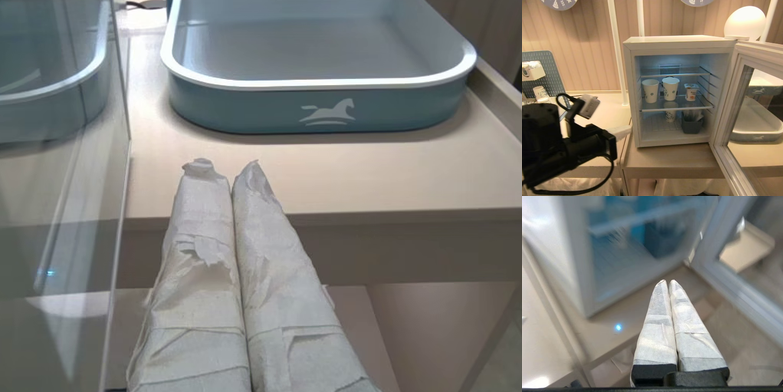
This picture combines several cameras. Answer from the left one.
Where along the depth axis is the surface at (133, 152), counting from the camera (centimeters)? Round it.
51 cm.
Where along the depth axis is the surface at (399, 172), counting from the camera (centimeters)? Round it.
50 cm.
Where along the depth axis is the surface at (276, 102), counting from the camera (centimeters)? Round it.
52 cm.
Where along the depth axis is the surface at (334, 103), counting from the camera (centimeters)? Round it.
53 cm.
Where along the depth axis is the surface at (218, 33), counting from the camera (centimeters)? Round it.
77 cm.
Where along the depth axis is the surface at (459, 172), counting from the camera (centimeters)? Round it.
51 cm.
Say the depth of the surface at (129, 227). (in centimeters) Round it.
Somewhere near 43 cm.
